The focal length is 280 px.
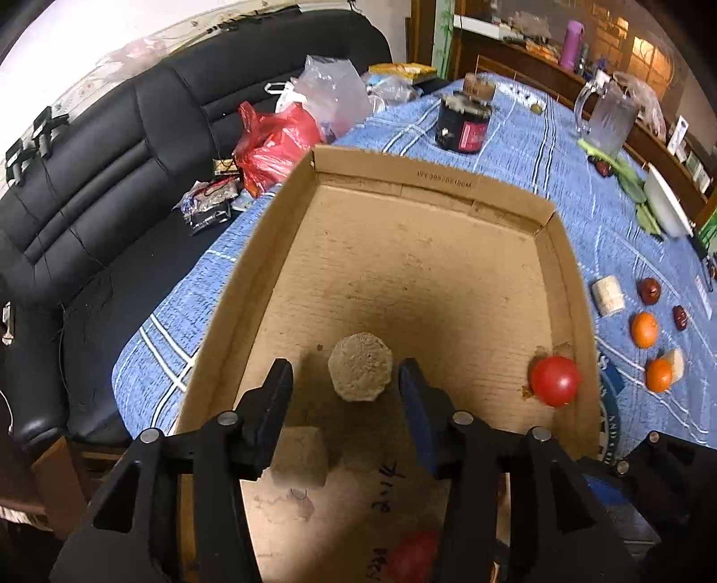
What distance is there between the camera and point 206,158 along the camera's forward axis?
71.9cm

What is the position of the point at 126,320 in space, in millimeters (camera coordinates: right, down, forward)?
(-583, 71, 565)

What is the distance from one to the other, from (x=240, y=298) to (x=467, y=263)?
0.482 feet

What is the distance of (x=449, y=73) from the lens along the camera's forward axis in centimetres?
95.2

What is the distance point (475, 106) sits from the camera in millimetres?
216

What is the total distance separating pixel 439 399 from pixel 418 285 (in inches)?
3.60

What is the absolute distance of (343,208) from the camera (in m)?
0.201

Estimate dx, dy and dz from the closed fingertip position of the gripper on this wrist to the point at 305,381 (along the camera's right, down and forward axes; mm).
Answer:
(-21, 11, 8)

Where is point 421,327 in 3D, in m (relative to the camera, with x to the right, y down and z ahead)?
(0.044, 0.020, 0.154)

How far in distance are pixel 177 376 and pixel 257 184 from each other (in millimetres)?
581

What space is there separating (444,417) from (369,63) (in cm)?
127.3

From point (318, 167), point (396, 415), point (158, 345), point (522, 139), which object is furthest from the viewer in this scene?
point (522, 139)

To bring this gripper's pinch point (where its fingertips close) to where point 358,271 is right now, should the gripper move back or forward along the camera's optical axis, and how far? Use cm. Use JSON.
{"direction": "forward", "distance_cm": 4.2}

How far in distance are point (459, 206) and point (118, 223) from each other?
930 mm

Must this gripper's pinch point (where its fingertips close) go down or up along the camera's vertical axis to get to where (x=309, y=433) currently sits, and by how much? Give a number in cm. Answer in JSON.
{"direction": "down", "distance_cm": 2.5}

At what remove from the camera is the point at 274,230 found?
0.160 meters

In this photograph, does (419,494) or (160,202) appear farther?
(160,202)

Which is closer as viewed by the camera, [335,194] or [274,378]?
[274,378]

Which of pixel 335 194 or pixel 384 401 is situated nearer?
pixel 384 401

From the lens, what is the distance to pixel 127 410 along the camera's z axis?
13.5cm

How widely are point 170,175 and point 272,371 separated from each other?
868 millimetres

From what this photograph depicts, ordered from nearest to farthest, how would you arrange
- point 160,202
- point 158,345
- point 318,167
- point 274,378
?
point 274,378 → point 158,345 → point 318,167 → point 160,202

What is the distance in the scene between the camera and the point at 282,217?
16.8cm

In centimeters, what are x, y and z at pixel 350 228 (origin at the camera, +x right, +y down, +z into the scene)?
(0.4, -4.6, 19.1)

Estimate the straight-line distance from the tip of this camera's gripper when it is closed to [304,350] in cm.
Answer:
2.8

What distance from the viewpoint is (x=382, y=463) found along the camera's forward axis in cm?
11.7

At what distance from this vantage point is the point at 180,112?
1.987 ft
